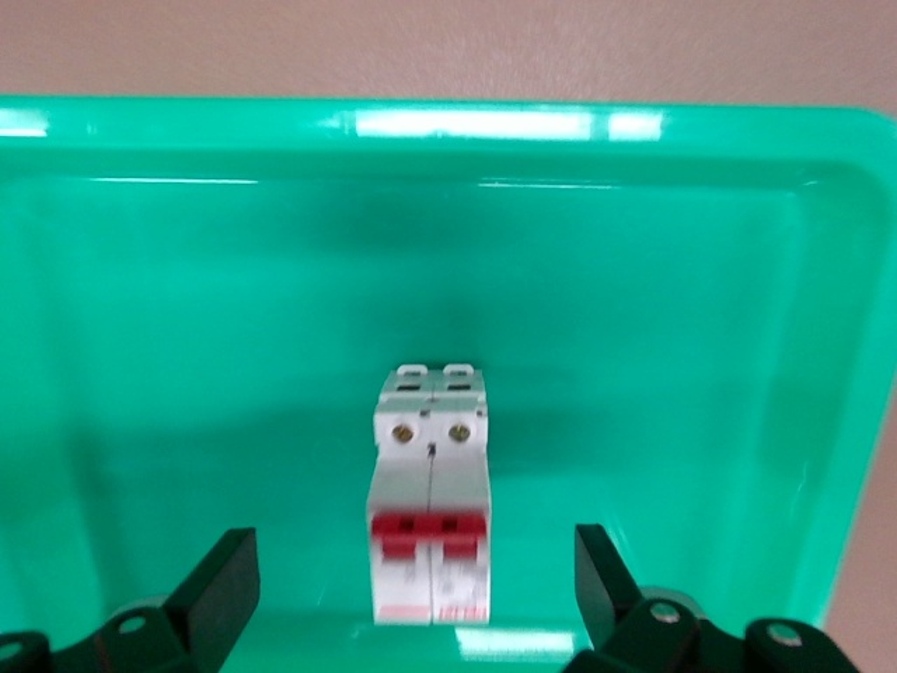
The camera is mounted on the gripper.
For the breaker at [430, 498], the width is 3.5cm.
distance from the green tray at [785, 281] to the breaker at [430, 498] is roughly 14.9cm
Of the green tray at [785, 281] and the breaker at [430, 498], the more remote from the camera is the green tray.
